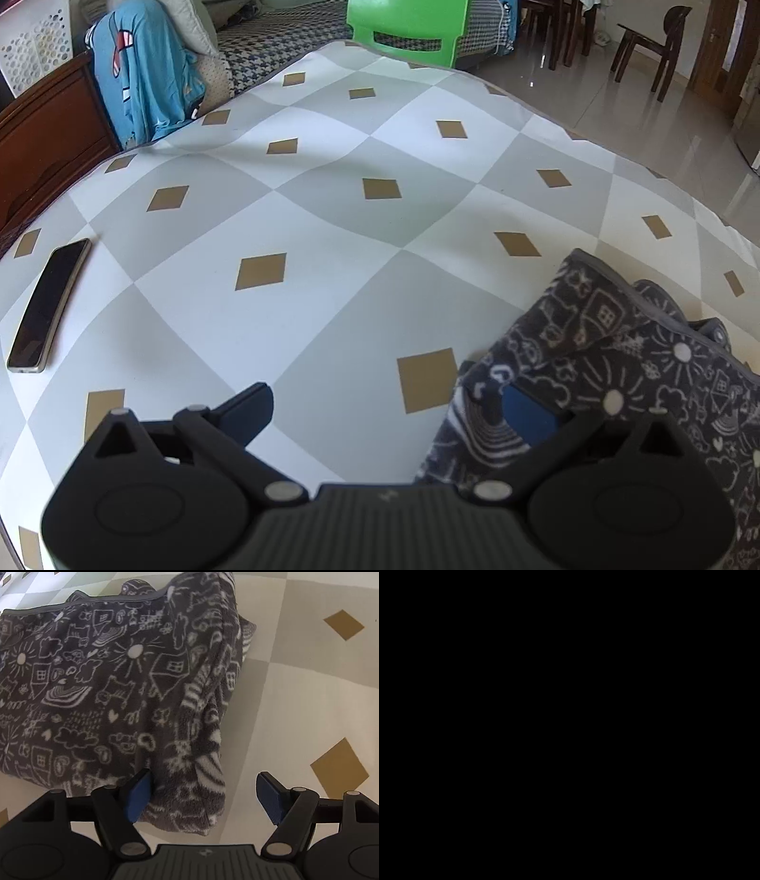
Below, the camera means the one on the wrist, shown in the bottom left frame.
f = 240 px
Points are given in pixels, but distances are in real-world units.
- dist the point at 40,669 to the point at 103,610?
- 104 millimeters.
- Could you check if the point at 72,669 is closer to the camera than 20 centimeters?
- No.
